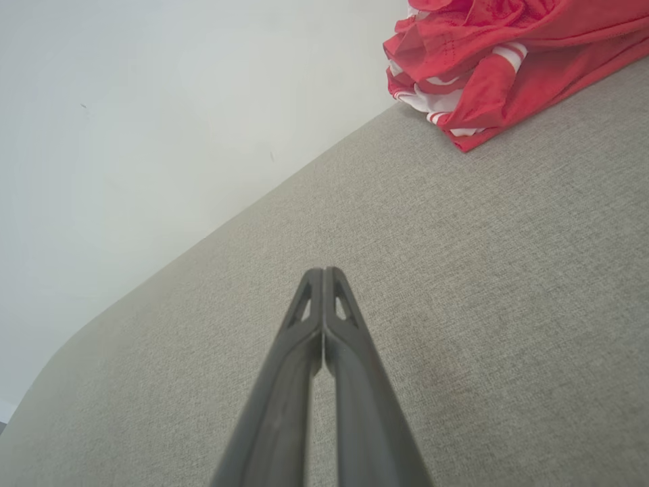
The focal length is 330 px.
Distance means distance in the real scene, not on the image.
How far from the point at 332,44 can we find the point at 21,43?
0.464m

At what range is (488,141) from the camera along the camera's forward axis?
23.9cm

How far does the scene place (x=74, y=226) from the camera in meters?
0.667

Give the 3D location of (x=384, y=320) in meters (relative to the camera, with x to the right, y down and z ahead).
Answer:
(0.035, 0.045, 0.189)

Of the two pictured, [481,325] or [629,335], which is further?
[481,325]

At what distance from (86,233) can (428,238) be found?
71.5cm

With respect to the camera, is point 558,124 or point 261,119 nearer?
point 558,124

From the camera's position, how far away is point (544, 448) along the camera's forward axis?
0.112 metres

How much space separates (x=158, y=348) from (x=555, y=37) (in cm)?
39.7

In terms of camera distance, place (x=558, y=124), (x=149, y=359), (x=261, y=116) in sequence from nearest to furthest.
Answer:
(x=558, y=124) → (x=149, y=359) → (x=261, y=116)

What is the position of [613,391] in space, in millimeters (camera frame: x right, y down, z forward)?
(106, 54, 111)

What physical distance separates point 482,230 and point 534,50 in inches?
4.96

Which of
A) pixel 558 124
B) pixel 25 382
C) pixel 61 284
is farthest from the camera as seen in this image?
pixel 25 382

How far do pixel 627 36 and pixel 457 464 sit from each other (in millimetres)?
272

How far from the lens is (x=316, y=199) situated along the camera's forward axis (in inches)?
13.52

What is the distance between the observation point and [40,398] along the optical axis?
0.418 meters

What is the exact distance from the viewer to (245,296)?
29.2cm

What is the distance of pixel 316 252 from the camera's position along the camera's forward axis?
273mm

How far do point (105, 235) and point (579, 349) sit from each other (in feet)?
2.552

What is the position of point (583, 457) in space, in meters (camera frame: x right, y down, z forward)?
(0.090, 0.074, 0.104)

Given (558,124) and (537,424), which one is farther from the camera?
(558,124)

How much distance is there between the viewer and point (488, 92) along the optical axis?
214 mm

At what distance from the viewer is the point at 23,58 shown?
0.517m
